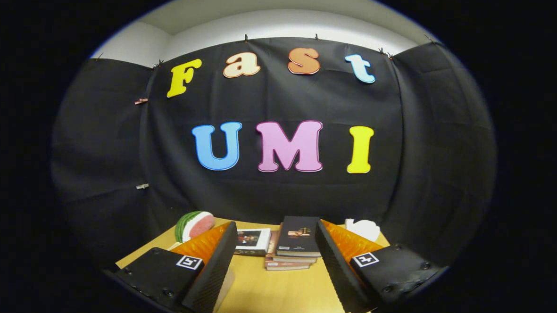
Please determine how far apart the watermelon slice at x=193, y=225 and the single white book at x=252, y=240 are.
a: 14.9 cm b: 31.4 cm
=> b
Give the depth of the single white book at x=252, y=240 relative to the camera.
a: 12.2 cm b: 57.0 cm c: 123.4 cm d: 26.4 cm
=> b
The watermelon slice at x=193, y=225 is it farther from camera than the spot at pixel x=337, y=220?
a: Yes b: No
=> b
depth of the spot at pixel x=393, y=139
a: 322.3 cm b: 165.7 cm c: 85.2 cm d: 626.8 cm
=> c
